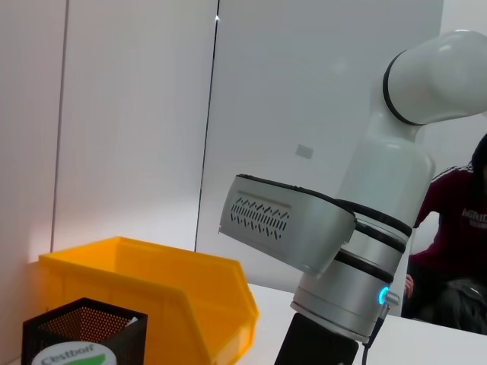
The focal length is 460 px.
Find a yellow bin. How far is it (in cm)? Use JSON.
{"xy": [186, 328], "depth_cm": 44.8}
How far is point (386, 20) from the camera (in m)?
0.81
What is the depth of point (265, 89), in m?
0.88
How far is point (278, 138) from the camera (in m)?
0.87
